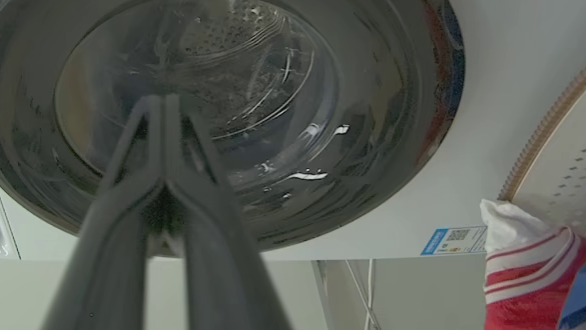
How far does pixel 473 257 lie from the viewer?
979mm

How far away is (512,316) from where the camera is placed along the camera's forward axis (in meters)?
0.60

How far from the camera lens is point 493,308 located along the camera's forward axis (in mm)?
616

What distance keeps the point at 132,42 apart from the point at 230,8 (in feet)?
0.34

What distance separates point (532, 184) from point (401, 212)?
0.17 m

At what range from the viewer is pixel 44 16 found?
1.176ft

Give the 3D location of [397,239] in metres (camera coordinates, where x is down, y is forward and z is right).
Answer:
(0.100, 0.775, 0.138)

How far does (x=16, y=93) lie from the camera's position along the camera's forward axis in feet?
1.36

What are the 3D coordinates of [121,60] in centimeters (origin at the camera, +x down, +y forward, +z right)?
(-10.6, 48.4, -17.5)

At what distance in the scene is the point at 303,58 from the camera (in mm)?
538

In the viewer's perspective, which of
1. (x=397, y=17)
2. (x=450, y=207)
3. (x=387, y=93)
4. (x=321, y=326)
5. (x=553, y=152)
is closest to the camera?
(x=397, y=17)

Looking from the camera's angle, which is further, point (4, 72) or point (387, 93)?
point (387, 93)

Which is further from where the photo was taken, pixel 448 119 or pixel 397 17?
pixel 448 119

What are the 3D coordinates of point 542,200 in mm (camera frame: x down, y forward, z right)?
(33, 624, 259)

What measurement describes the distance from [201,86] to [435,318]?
2.559 feet

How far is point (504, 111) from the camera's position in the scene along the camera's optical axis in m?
0.61

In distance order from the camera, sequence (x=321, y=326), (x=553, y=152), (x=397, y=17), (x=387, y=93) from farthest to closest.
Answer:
(x=321, y=326) → (x=553, y=152) → (x=387, y=93) → (x=397, y=17)

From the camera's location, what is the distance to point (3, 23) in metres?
0.34

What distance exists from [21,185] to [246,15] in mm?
308

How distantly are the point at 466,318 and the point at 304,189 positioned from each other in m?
0.54

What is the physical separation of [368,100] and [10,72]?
34.3cm

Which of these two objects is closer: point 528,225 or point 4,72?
point 4,72

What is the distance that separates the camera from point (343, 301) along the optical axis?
5.086ft
